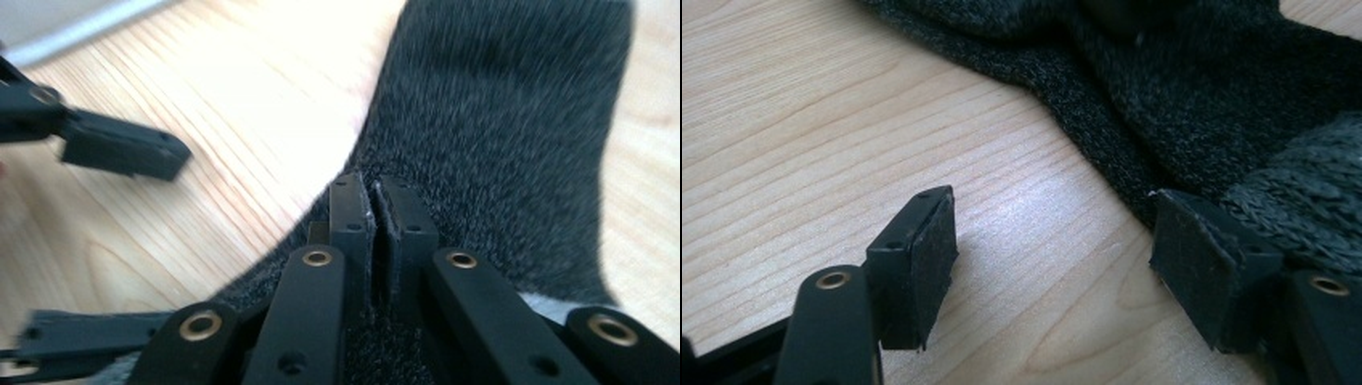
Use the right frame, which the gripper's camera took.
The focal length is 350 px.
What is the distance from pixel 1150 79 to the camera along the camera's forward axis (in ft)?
0.356
